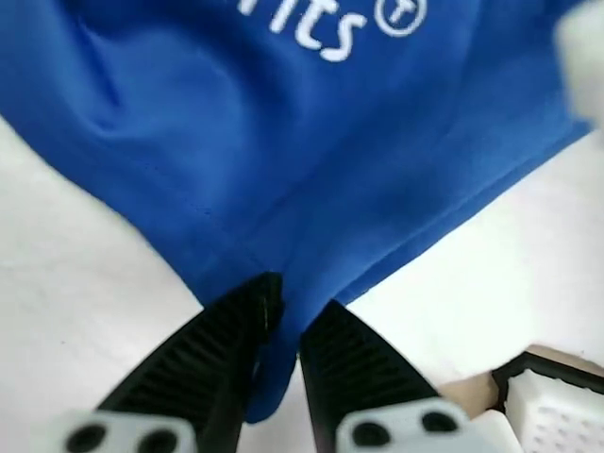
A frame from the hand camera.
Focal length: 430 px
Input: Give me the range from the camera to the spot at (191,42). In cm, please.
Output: about 12.2 cm
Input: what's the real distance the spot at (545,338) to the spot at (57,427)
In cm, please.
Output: about 17.3 cm
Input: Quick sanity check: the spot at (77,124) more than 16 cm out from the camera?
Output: no
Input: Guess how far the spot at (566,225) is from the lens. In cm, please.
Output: about 14.9 cm
